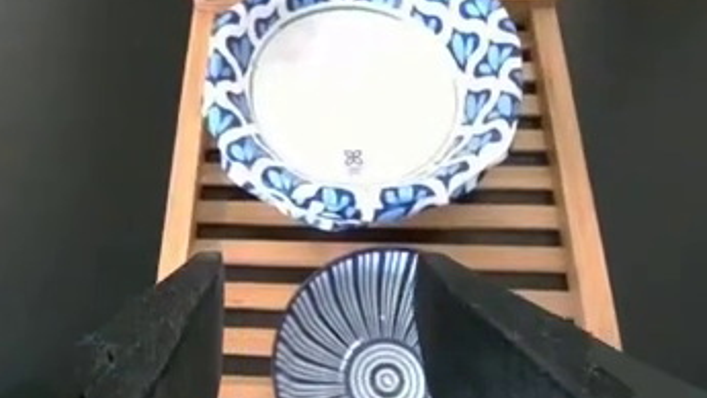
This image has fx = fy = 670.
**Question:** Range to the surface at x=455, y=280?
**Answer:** Roughly 9.6 centimetres.

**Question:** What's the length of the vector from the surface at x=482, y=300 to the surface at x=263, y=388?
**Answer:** roughly 30.2 centimetres

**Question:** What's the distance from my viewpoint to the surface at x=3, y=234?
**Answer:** The surface at x=3, y=234 sits about 40.6 centimetres away.

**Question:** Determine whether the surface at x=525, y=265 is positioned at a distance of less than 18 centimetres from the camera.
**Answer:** Nope.

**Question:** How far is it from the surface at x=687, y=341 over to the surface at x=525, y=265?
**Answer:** It comes to 9.3 centimetres.

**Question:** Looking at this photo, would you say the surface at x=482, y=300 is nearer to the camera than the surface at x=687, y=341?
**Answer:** Yep.

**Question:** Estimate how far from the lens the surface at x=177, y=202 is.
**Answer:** About 40.5 centimetres.

